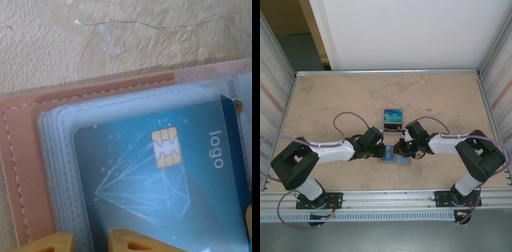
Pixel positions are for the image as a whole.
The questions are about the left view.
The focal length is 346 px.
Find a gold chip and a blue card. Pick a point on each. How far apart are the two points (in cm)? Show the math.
Gold chip: at (165, 147), depth ≈ 10.0 cm
Blue card: at (160, 184), depth ≈ 9.9 cm
Gap across the image ≈ 1.1 cm
Depth gap = 10.0 - 9.9 = 0.1 cm
Straight-line distance = √(gap across the image² + depth gap²) = √(1.1² + 0.1²) = 1.1 cm
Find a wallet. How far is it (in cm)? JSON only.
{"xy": [18, 166], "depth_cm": 9.9}
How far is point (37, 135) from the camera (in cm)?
10.0
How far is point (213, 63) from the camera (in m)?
0.122
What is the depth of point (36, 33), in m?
0.101
